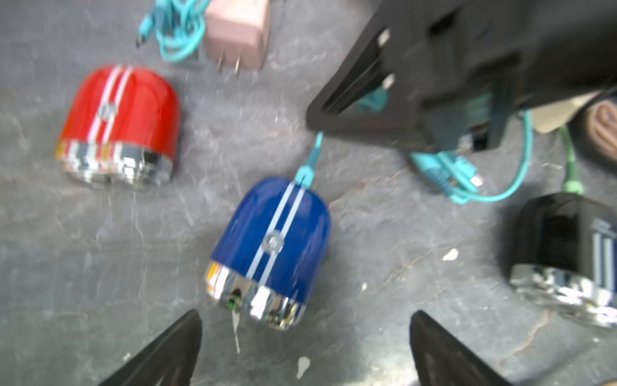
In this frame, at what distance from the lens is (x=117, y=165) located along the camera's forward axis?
0.372 feet

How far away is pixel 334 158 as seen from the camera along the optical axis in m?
0.16

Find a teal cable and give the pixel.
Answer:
(312, 157)

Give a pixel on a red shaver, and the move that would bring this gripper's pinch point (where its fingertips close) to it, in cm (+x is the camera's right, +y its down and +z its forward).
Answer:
[123,116], offset (-10.1, -9.1, 2.4)

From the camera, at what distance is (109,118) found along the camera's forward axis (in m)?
0.12

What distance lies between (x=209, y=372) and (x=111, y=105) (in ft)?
0.49

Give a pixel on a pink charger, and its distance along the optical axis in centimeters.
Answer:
[237,30], 14.8 centimeters

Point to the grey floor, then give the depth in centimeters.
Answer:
(100, 267), 12.9 centimeters

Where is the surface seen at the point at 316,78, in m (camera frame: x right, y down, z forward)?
(0.008, -0.089, 0.175)

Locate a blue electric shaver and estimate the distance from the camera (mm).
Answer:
[273, 240], 103 mm

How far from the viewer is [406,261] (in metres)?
0.14

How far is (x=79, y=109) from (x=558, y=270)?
278 mm

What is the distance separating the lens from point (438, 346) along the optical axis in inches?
2.91

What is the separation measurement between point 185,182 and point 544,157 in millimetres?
275

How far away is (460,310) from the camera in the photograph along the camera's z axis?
13.9 centimetres

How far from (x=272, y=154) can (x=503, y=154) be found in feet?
0.59

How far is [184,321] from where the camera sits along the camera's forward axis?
0.08 metres

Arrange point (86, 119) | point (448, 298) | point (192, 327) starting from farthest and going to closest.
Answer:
1. point (448, 298)
2. point (86, 119)
3. point (192, 327)

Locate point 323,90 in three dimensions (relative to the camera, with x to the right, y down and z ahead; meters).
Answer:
(0.011, -0.063, 0.139)

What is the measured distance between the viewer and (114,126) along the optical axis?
11.6 cm

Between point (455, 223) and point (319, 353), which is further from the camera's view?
point (455, 223)

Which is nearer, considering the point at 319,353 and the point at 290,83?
the point at 319,353

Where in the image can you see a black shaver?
[564,240]
